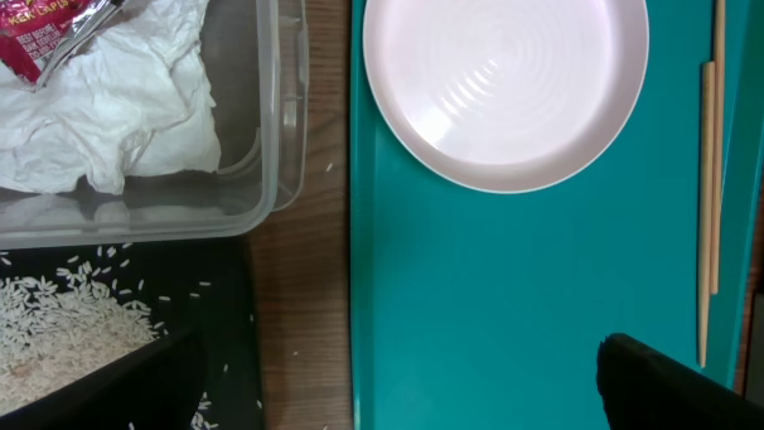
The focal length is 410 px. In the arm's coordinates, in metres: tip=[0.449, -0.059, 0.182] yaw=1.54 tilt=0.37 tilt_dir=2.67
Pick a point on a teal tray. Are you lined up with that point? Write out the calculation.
Teal tray: at (499, 279)
Spot straight below the gripper: (358, 222)
Gap right in the picture ≈ 0.102 m
Gap up in the picture ≈ -0.046 m
Picture right, in the arm's axes = (cos(yaw), sin(yaw)) = (cos(1.54), sin(1.54)) = (0.031, 1.000)
Picture up, in the arm's axes = (-sin(yaw), cos(yaw)) = (-1.000, 0.031)
Move = gap right × picture right + gap up × picture up = 0.102 × (0.031, 1.000) + (-0.046) × (-1.000, 0.031) = (0.049, 0.101) m
Target = tip + move = (0.449, -0.059) + (0.049, 0.101) = (0.498, 0.042) m
Length of the move = √(0.049² + 0.101²) = 0.112 m
Lined up (within 0.02 m)? 0.112 ≥ 0.02, so no
